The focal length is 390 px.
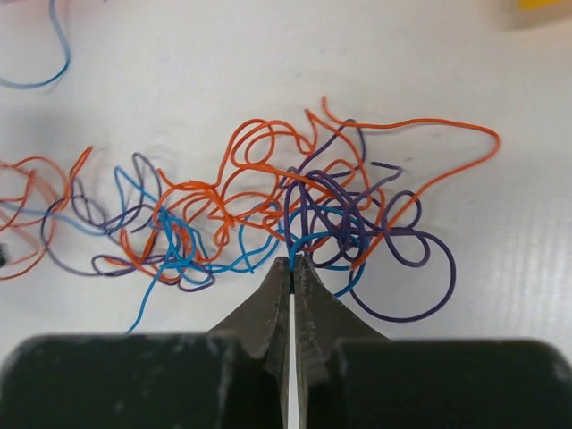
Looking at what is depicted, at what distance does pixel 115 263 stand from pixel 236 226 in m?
0.10

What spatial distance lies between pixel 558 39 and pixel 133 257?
26.1cm

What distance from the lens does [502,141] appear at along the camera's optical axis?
0.565 feet

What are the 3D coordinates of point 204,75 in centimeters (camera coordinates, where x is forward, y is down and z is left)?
(24.1, -8.6, 5.1)

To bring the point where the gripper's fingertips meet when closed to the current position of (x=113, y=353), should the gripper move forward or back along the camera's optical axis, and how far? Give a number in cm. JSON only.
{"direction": "back", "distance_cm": 11.7}

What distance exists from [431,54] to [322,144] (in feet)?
0.23

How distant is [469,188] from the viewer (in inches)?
6.96

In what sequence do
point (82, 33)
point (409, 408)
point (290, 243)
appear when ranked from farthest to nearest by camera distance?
point (82, 33)
point (290, 243)
point (409, 408)

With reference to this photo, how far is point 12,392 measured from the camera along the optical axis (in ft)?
0.10

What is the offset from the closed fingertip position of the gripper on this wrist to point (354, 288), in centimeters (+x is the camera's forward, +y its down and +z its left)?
(4.7, 1.9, -3.2)

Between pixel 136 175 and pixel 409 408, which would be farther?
pixel 136 175

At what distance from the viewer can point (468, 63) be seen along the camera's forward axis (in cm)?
18.0

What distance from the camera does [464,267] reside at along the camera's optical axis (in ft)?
0.58

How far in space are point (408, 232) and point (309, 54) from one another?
11.1cm

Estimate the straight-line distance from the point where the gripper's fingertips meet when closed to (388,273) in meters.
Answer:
0.06

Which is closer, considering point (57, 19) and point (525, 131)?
point (525, 131)

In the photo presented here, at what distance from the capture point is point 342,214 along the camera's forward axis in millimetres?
199

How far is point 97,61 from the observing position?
28.0cm

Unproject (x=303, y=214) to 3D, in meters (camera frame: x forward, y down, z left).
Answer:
(0.208, 0.000, -0.010)

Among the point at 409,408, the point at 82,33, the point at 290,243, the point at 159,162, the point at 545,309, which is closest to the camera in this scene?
the point at 409,408

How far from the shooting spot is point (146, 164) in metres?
0.26

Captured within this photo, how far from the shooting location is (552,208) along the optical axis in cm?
16.3

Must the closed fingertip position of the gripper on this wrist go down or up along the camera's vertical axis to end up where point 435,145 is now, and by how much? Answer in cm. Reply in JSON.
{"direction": "up", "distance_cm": 5.3}

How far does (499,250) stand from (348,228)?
7.0 cm

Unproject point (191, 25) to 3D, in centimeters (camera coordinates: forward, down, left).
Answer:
(24.7, -12.0, 6.0)

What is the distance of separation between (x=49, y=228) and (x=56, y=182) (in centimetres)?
3.5

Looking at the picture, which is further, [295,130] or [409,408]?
[295,130]
